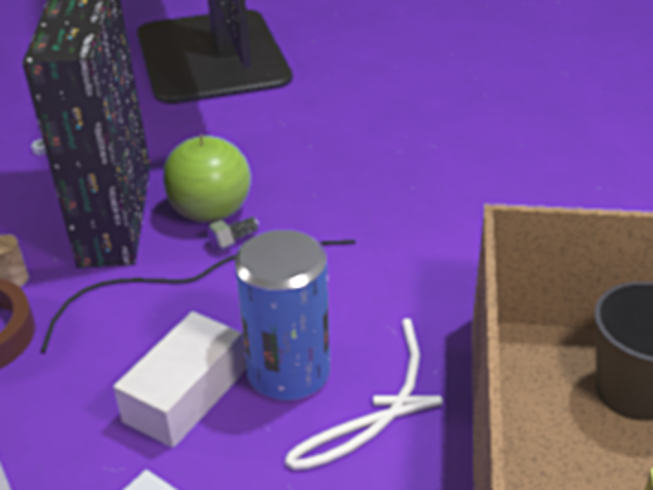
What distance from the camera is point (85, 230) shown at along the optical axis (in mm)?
801

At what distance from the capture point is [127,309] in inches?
30.83

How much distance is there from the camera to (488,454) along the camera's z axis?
0.520 meters

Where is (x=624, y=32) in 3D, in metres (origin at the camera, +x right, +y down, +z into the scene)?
(0.391, -0.279, 1.184)

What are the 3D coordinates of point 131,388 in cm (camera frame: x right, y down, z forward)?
(-14.2, 10.5, 65.5)

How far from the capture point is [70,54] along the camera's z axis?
0.707 meters

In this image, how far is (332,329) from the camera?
0.756m

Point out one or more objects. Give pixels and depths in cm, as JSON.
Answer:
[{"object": "can", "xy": [285, 312], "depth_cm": 63.3}, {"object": "cup", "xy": [650, 333], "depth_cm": 69.0}, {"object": "box", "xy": [180, 378], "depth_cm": 66.1}]

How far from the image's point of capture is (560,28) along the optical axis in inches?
47.12

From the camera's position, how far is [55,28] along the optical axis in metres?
0.744

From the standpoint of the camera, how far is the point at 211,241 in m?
0.842
